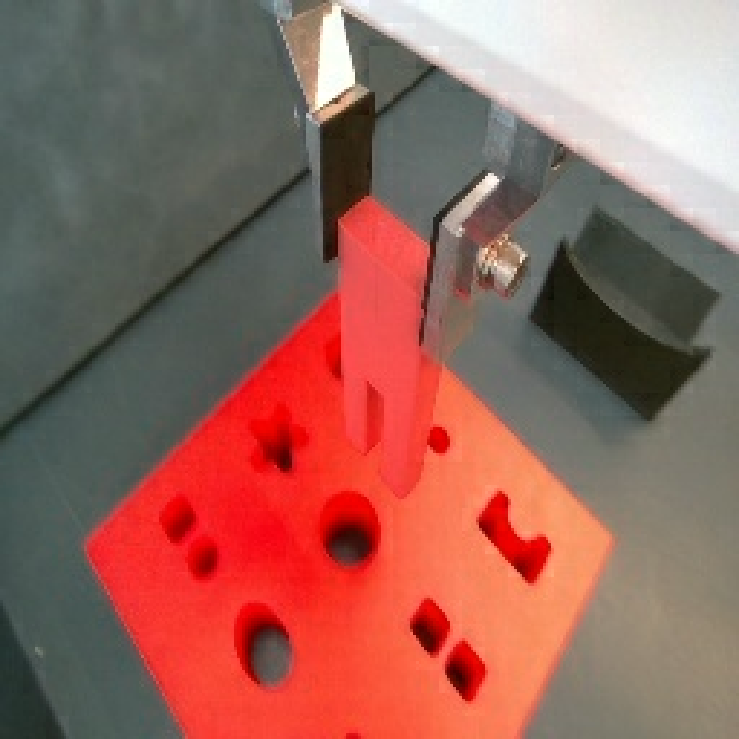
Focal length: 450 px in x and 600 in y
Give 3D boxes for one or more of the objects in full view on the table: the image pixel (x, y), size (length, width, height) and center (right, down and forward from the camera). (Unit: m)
1. black curved block: [622, 307], [0.117, 0.116, 0.062], [0.226, -0.048, 0.392] m

